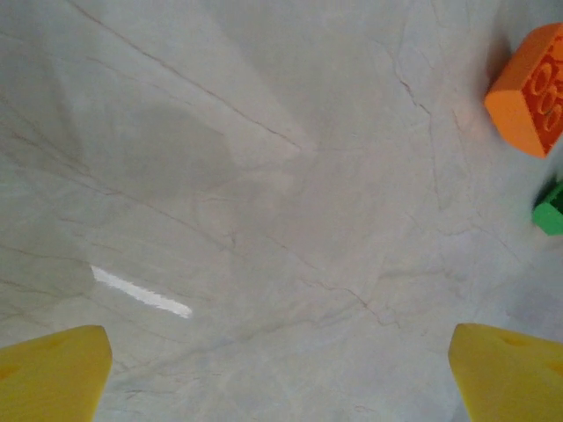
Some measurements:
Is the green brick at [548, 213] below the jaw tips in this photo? No.
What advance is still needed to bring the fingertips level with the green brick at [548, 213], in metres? 0.158 metres.
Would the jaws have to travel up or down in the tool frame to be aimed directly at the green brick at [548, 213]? Down.
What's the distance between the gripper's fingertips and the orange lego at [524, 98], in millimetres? 144 millimetres.
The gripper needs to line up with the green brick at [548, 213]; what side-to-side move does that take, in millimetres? Right: 201 millimetres.
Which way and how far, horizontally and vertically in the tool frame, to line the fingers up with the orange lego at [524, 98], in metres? Right: 0.105 metres / up: 0.052 metres.
